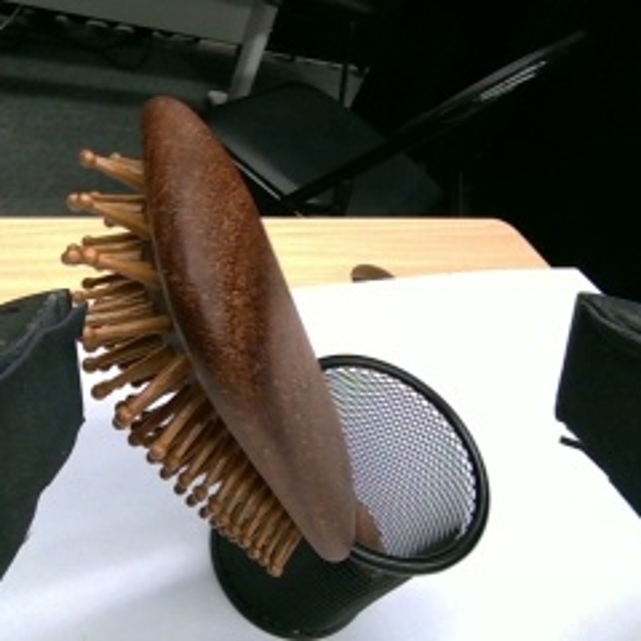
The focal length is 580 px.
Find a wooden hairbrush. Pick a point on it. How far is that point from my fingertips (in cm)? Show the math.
Where the fingertips would meet: pixel (334, 330), depth ≈ 11.2 cm
Wooden hairbrush: pixel (193, 337), depth ≈ 8.8 cm
Ahead = object depth - fingertip depth = 8.8 - 11.2 = -2.4 cm
Right of the fingertips ≈ -2.3 cm
Down from the fingertips ≈ 0.1 cm
Straight-line distance = √(ahead² + right² + down²) = √((-2.4)² + (-2.3)² + 0.1²) = 3.3 cm
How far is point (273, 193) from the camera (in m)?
0.91
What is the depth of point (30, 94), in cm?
155.8
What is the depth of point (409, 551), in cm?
24.9
